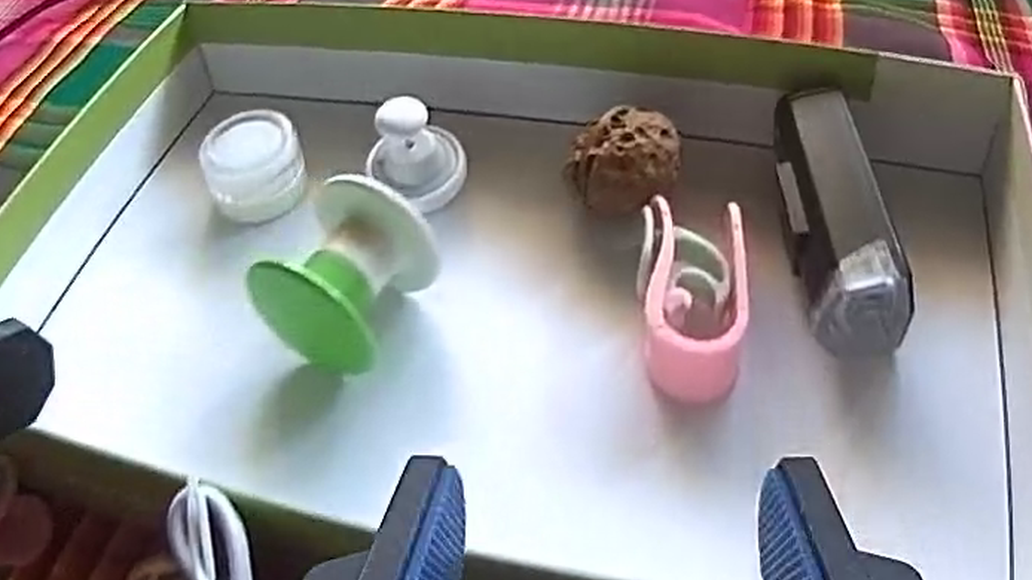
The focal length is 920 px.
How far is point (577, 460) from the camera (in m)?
0.182
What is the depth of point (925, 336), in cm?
20.0
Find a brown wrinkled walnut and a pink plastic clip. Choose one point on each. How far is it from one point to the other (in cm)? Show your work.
Brown wrinkled walnut: at (629, 150), depth ≈ 21.1 cm
Pink plastic clip: at (687, 359), depth ≈ 18.1 cm
Difference across the image ≈ 4.6 cm
Depth difference = 21.1 − 18.1 = 3.0 cm
Straight-line distance = √(difference across the image² + depth difference²) = √(4.6² + 3.0²) = 5.5 cm
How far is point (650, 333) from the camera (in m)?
0.183
